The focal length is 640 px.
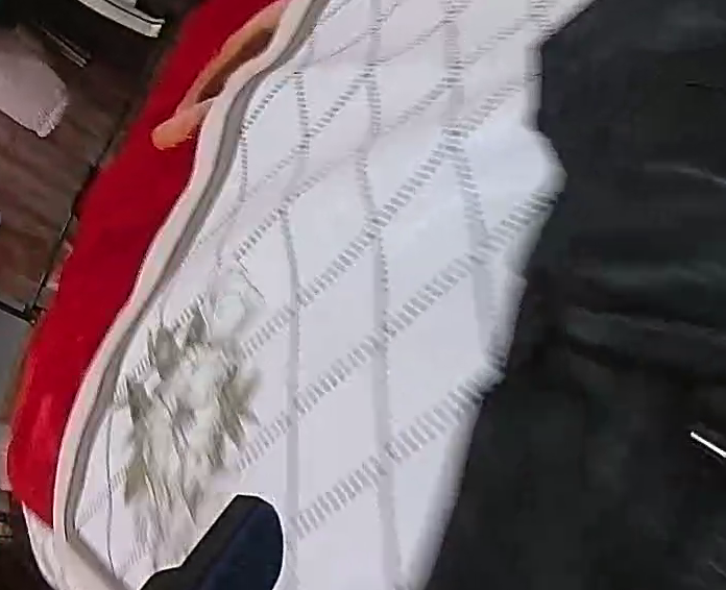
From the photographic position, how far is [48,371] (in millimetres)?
503

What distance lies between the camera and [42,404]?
1.627ft

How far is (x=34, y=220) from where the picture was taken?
1530mm

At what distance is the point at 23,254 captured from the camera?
5.113 ft

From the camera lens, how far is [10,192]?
56.88 inches

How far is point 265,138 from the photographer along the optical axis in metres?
0.452

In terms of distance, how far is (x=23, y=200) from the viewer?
1.480 meters

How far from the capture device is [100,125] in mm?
1580

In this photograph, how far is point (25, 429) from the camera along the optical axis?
19.65 inches
